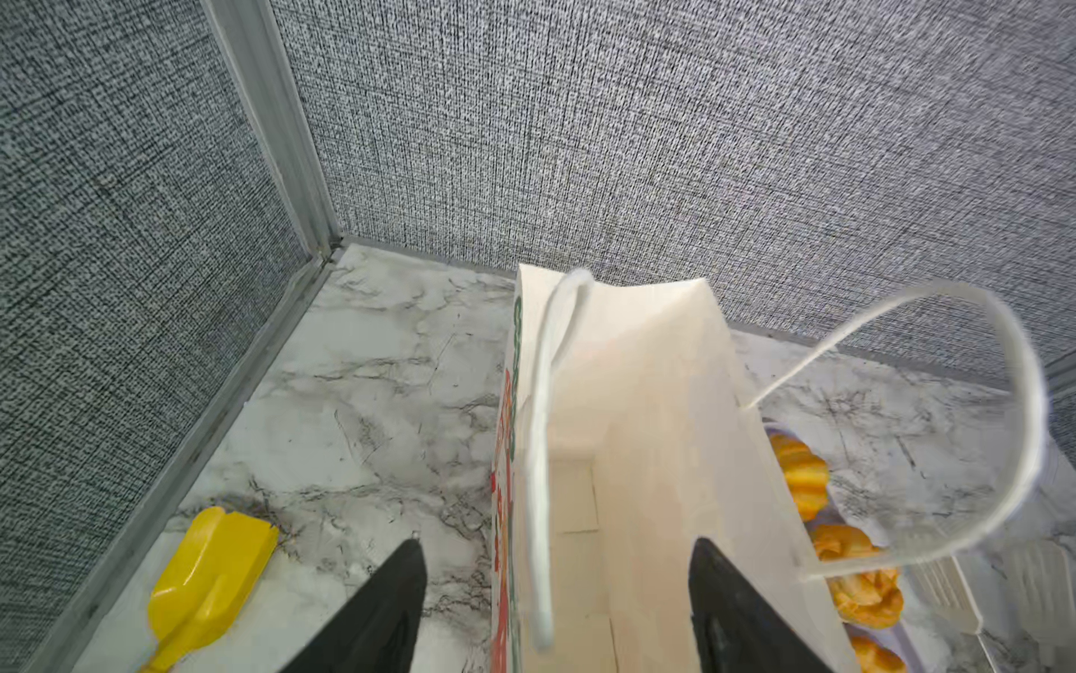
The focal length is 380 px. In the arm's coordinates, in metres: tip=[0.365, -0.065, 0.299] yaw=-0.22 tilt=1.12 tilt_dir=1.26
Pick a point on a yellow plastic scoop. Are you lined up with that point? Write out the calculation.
Yellow plastic scoop: pixel (209, 576)
Spot straight below the gripper: (487, 625)
Gap right in the picture ~ -0.223 m
Gap up in the picture ~ 0.029 m
Picture right, in the arm's axes = (cos(yaw), sin(yaw)) = (cos(-0.22), sin(-0.22)) = (0.976, -0.218)
Picture up, in the arm's axes = (-sin(yaw), cos(yaw)) = (0.218, 0.976)
Move = gap right * picture right + gap up * picture up = -0.223 * (0.976, -0.218) + 0.029 * (0.218, 0.976) = (-0.211, 0.077) m
Target = tip + move = (0.365, -0.065) + (-0.211, 0.077) = (0.154, 0.012) m
Distance to move = sqrt((-0.211)**2 + 0.077**2) = 0.225 m
Lined up (within 0.02 m)? 0.225 >= 0.02, so no
